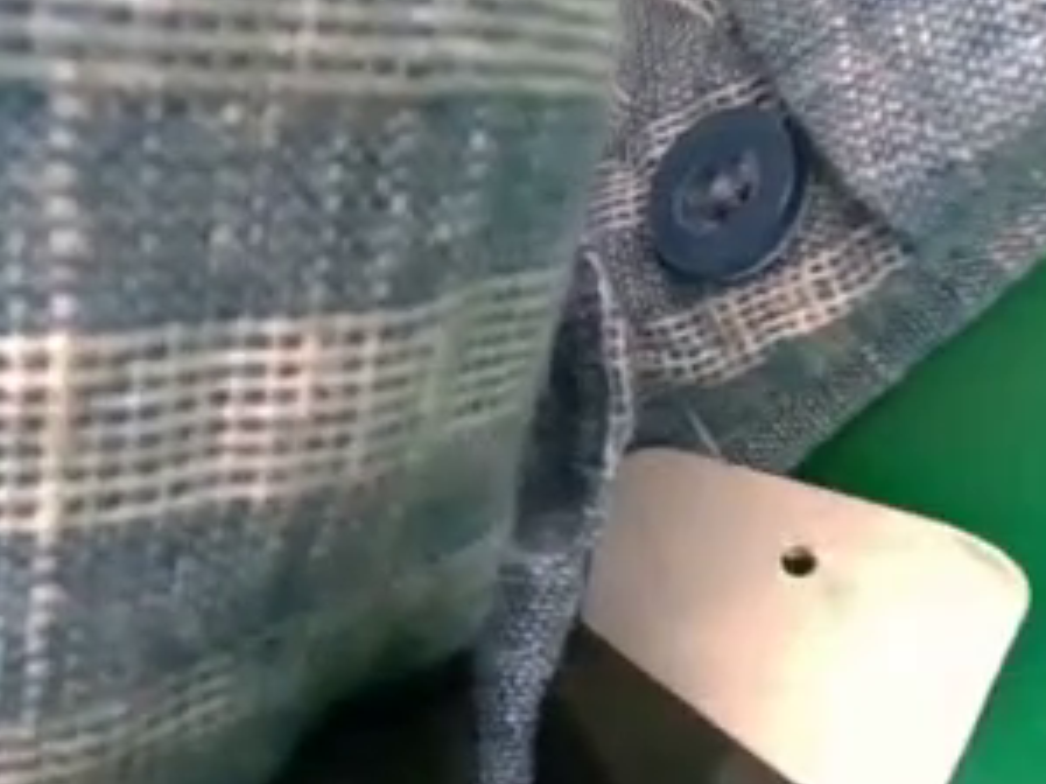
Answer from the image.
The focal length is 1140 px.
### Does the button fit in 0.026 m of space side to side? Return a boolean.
True

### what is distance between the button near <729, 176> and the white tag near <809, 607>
0.042 m.

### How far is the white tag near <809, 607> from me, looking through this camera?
0.110 m.

